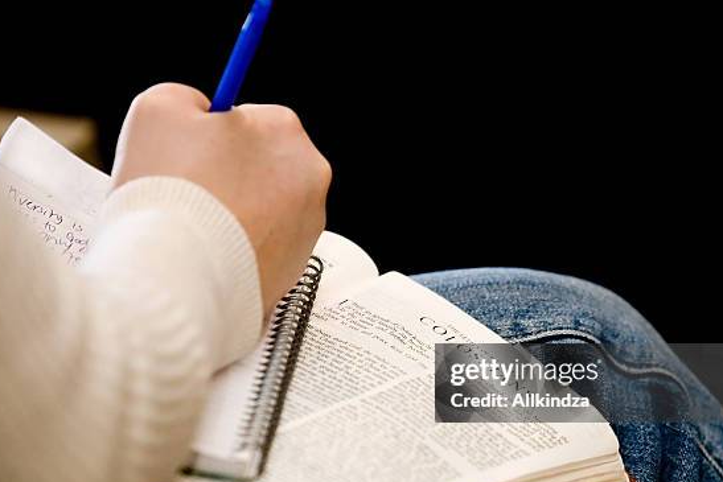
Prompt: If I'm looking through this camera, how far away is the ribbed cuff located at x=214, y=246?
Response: 63.2 cm from the camera.

